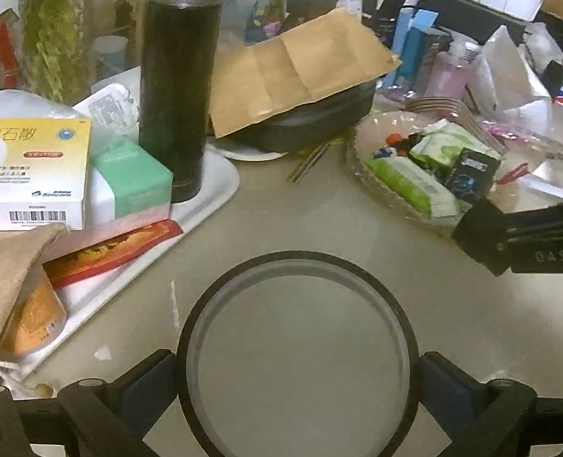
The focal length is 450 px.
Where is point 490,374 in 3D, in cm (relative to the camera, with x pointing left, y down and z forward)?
(-17.0, 11.8, 32.3)

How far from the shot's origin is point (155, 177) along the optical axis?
0.358 meters

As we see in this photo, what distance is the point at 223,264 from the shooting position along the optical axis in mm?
377

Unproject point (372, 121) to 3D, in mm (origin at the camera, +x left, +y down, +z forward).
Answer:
(-120, -143, 576)

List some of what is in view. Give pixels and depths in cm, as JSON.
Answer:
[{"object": "round black-rimmed lid", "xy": [299, 276], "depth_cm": 15.4}]

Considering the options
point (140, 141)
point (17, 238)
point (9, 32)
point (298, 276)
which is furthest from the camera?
point (9, 32)

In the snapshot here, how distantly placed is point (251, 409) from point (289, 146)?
15.10 inches

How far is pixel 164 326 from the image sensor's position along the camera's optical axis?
317 mm

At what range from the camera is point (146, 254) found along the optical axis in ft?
1.129

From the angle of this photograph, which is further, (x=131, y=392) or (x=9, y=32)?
(x=9, y=32)

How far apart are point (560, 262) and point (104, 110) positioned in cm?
37.7

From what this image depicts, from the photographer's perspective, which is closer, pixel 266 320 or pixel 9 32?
pixel 266 320

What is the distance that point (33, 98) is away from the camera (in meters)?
0.351

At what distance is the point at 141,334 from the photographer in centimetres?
30.8

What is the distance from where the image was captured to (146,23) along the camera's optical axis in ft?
1.066

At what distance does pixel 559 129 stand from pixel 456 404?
38.82 inches

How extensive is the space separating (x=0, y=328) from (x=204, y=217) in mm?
211

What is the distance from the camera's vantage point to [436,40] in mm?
667
